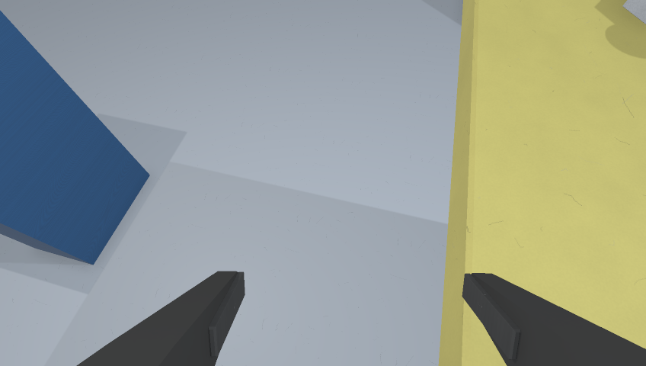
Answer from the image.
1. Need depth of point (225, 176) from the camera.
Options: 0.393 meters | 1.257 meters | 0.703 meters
1.257 meters
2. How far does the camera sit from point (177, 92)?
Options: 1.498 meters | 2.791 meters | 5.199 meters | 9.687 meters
1.498 meters
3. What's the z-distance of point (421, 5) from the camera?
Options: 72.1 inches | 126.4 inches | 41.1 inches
72.1 inches
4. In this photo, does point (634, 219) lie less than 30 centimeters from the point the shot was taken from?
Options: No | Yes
Yes
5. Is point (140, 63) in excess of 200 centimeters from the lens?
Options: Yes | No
No
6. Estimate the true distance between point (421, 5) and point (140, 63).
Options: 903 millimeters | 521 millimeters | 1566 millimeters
1566 millimeters
